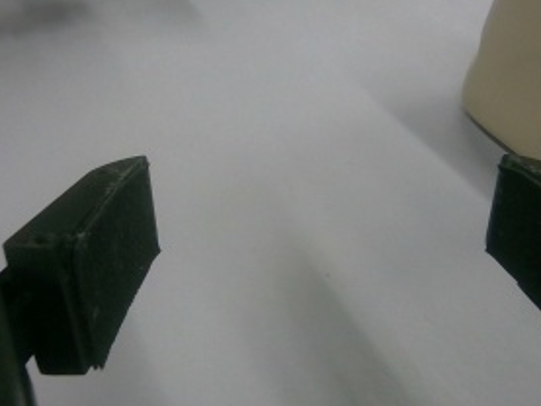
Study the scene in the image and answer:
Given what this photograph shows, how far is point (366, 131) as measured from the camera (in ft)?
0.699

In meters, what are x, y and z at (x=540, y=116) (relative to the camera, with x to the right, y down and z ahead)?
(0.113, -0.037, 0.171)

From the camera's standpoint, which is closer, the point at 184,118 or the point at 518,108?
the point at 518,108

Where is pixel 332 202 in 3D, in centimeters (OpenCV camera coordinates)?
(2.8, 0.0, 18.9)

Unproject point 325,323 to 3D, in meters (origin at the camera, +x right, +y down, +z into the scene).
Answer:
(0.020, 0.044, 0.157)

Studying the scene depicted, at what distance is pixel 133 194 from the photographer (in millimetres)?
88

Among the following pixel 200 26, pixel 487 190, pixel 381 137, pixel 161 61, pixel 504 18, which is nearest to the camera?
pixel 504 18

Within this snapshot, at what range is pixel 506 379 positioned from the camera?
14.1 centimetres

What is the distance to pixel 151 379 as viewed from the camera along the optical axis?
0.489ft

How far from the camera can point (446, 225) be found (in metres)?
0.178

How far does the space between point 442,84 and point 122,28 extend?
20.4 cm

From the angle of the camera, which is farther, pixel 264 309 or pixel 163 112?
pixel 163 112

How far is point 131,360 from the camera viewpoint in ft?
0.503

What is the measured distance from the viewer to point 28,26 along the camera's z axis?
0.282 meters

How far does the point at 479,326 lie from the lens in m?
0.152

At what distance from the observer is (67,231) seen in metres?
0.068

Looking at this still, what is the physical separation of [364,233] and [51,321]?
0.132m

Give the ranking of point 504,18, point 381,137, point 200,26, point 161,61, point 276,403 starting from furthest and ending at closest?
point 200,26
point 161,61
point 381,137
point 504,18
point 276,403

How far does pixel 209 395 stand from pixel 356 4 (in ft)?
0.843

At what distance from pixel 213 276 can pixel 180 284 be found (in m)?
0.013

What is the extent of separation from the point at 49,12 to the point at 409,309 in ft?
0.966

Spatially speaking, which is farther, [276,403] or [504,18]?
[504,18]

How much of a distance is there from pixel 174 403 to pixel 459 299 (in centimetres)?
10.9
